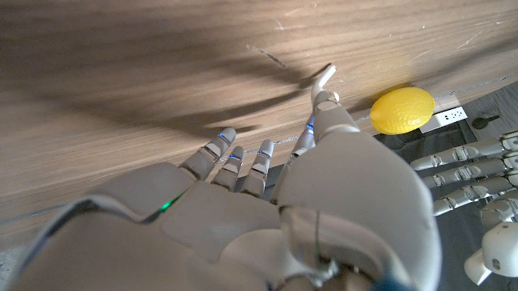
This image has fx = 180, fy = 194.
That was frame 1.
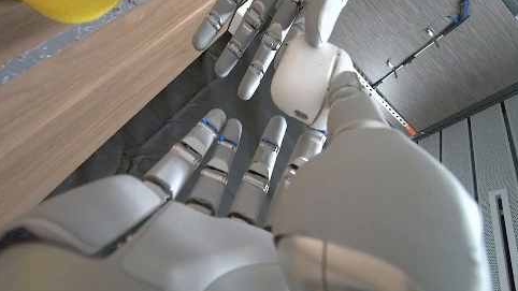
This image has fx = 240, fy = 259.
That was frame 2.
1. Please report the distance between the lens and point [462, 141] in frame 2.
Approximately 173.4 cm
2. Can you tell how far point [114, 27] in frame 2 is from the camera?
Approximately 29.7 cm
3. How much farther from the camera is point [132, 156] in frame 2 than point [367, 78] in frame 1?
30.8 cm
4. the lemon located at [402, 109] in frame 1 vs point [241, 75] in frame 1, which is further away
The lemon located at [402, 109] in frame 1
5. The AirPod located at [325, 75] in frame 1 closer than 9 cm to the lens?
No
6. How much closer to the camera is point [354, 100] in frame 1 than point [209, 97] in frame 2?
43.1 cm
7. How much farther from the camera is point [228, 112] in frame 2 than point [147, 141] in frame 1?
52.8 cm
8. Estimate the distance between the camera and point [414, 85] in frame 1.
Approximately 26.3 cm
